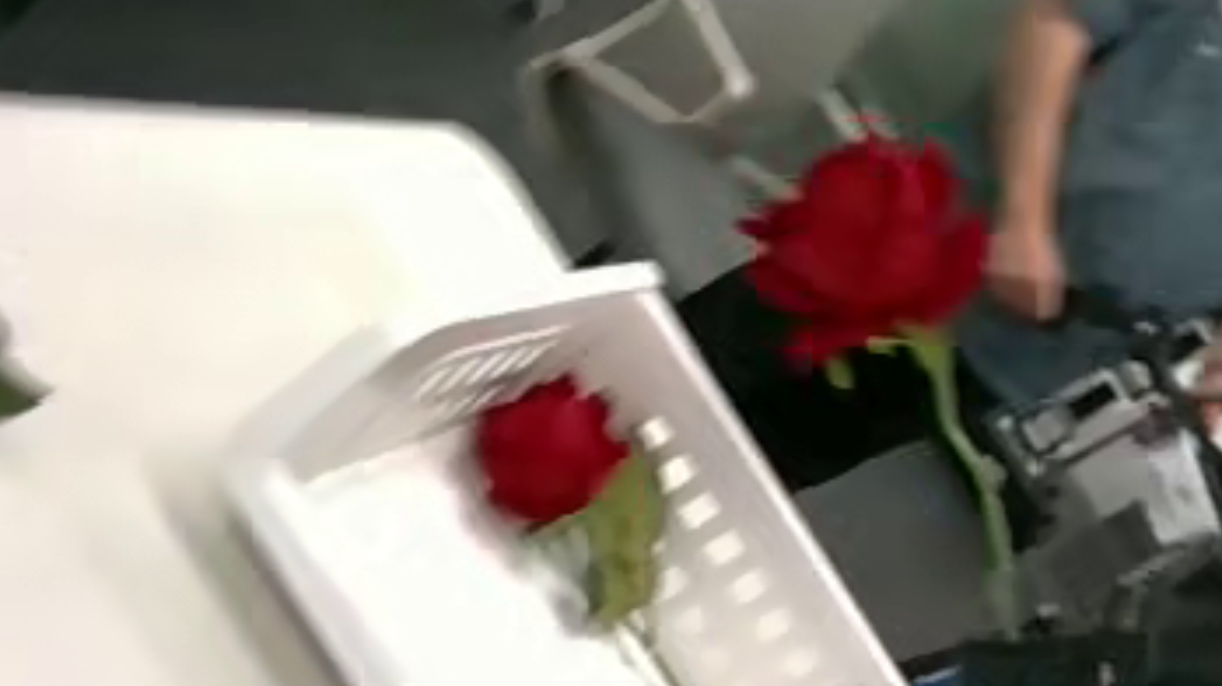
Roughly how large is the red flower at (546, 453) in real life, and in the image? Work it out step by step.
Physical size ≈ 6.9 cm
Opposite edges: (486, 481), (610, 425)
Apparent size = √((610 - 486)² + (481 - 425)²) = 136 px
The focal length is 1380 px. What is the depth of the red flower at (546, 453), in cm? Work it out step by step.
Distance from the camera = focal length · physical size / apparent size = 1380 · 6.9 / 136 = 70.0 cm
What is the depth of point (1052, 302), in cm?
144.9
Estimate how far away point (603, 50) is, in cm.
202.8
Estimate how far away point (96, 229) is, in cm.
59.1
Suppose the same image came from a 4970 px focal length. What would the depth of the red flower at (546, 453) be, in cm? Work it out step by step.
Distance from the camera = focal length · physical size / apparent size = 4970 · 6.9 / 136 = 252.2 cm
